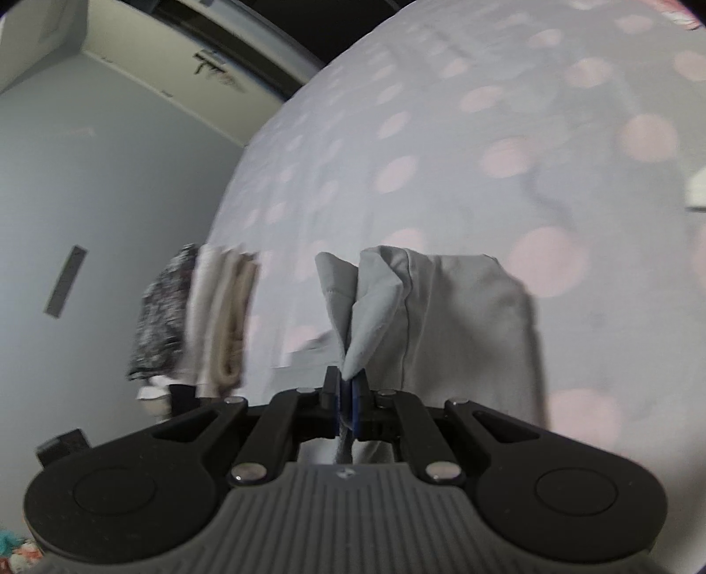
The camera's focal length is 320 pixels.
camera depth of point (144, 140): 180 cm.
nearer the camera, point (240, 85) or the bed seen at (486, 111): The bed seen at (486, 111).
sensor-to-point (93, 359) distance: 131 cm.
